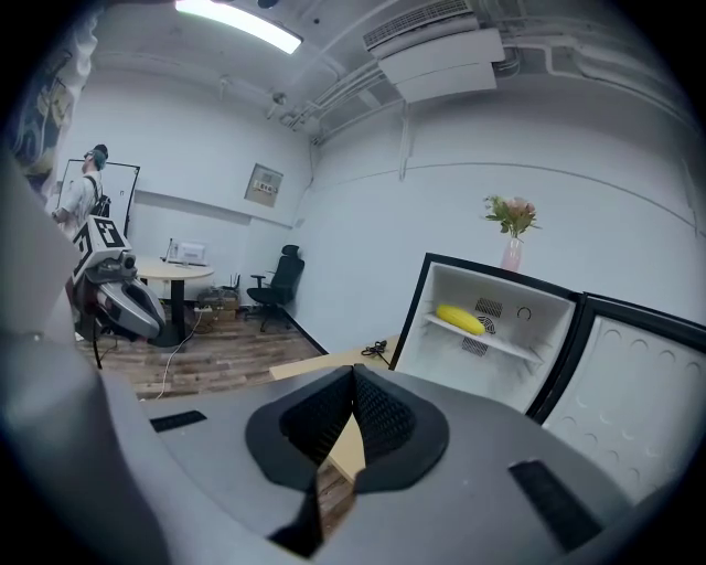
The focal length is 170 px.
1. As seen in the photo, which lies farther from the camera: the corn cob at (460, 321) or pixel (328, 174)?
pixel (328, 174)
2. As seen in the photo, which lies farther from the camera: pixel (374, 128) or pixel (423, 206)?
pixel (374, 128)
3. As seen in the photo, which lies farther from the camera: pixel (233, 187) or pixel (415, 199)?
pixel (233, 187)
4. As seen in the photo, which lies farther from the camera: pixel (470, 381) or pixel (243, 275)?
pixel (243, 275)
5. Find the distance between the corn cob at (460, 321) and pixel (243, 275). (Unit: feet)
9
